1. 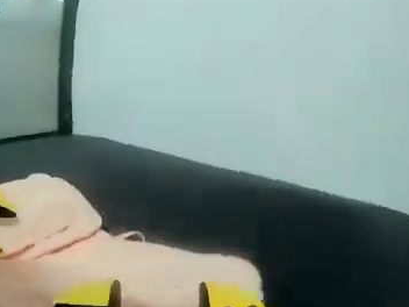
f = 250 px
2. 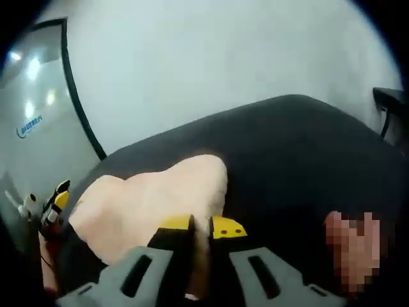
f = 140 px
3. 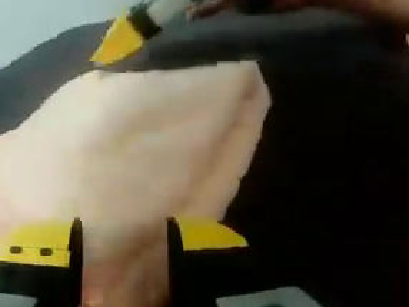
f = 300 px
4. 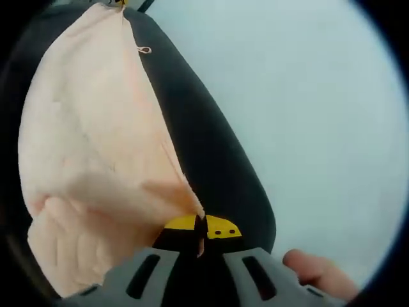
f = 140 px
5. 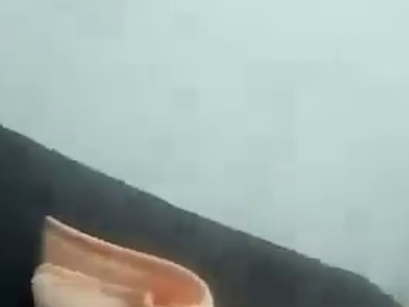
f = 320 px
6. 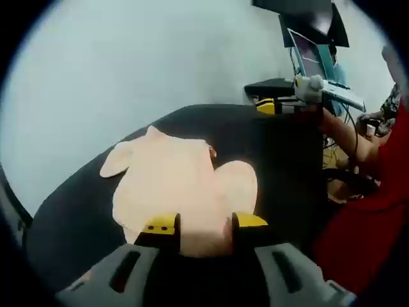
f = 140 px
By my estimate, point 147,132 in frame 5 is sixty-two centimetres from the camera.
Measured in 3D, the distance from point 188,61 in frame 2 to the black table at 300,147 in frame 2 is fifty-one centimetres.
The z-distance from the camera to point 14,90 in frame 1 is seventy-two centimetres.
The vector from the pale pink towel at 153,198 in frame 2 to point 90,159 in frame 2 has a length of one hundred centimetres.
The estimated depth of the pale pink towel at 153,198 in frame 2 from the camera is fifteen centimetres.
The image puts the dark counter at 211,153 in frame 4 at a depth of twenty-two centimetres.
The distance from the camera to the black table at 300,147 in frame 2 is seventeen centimetres.
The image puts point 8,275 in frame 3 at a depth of seven centimetres.
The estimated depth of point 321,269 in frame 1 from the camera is twenty-three centimetres.
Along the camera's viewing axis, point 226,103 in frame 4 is thirty-four centimetres out.
